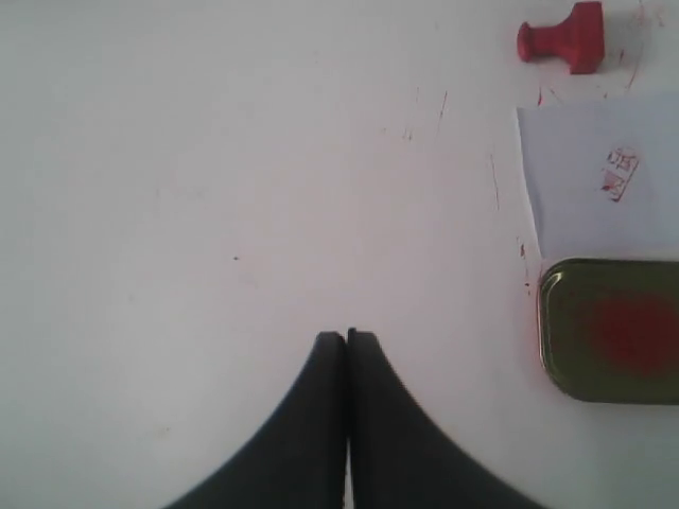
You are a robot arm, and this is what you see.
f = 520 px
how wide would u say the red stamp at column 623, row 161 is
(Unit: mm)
18

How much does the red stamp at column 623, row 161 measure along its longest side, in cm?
4

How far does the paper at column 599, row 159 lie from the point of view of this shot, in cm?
35

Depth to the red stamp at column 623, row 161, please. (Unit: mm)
351

